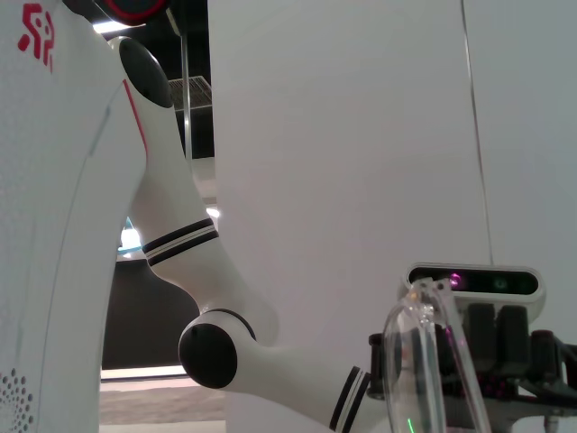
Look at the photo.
what is distance between the point at 67,54 and the point at 65,199
Report lengths in cm. 7.8 cm.
Work out how far the point at 358,196 is from the point at 313,28. Report lengths in cm. 27.7 cm.
For the point at 169,414 and the point at 313,28, which is farther from the camera? The point at 169,414.
Relative to the camera, is the point at 67,54 nearer than the point at 554,18? Write 1 for yes and 0 for no. 1
Estimate the camera's range to the point at 358,196. Report lengths in cm. 82.0 cm.
How far from the camera would you say the point at 249,283 is? Report lengths in cm. 83.0 cm.
what is distance of the point at 65,199 to the camera
Report lengths in cm. 29.9 cm.
How long would a straight line from the point at 169,414 to the point at 554,18 be? Report lengths in cm. 462.3 cm.
